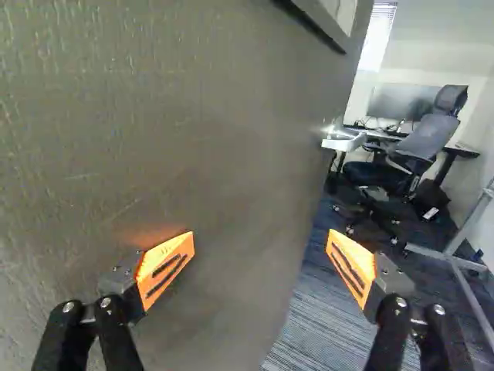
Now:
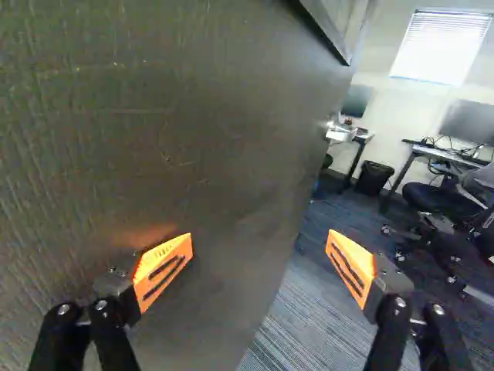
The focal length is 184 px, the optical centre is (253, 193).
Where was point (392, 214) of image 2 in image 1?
[340, 193]
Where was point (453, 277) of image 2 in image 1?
[395, 239]
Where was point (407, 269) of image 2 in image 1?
[357, 239]
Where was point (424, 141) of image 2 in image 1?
[356, 123]
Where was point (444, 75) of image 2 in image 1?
[364, 62]
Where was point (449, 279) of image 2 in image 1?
[392, 241]
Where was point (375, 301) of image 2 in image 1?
on the gripper
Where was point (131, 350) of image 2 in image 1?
on the gripper
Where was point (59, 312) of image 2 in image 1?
on the gripper
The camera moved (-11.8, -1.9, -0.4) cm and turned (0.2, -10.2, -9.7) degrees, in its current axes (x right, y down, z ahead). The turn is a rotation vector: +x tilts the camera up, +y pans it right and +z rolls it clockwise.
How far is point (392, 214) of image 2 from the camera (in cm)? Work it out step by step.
In image 1: (340, 193)
Lens distortion: small
With the camera's turn undone = (340, 193) rotated by (-0.2, 10.2, 9.7) degrees = (383, 213)
Disparity in x = 383 − 392 = -9 px, too small to triangulate
Estimated depth ≈ 212.7 cm
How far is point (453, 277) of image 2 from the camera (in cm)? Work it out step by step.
In image 1: (395, 239)
Lens distortion: too large to triangulate
Estimated depth ≈ 134.3 cm
